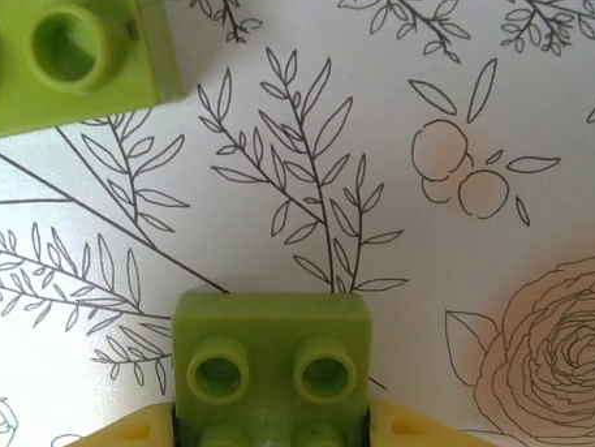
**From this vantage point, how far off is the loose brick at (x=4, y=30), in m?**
0.057 meters

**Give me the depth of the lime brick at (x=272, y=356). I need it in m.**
0.080 meters

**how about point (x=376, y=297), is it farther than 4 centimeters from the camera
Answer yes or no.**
yes

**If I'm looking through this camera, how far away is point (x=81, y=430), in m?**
0.092 meters

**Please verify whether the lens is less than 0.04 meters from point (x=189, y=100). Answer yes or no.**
no

